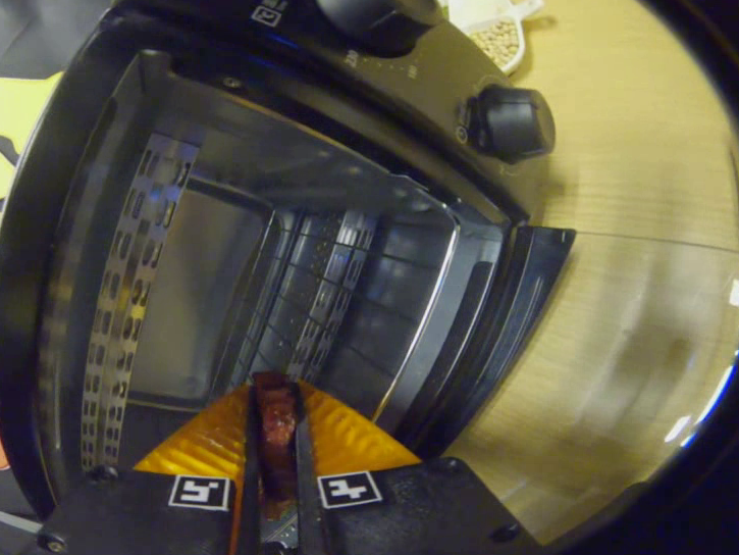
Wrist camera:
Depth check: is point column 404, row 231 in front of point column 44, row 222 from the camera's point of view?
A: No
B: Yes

A

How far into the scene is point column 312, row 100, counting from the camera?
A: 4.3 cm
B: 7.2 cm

B

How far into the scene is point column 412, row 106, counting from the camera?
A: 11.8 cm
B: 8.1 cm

B

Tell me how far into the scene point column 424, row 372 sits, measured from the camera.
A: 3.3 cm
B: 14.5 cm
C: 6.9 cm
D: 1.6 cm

B

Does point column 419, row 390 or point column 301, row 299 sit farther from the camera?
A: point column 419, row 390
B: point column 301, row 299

B

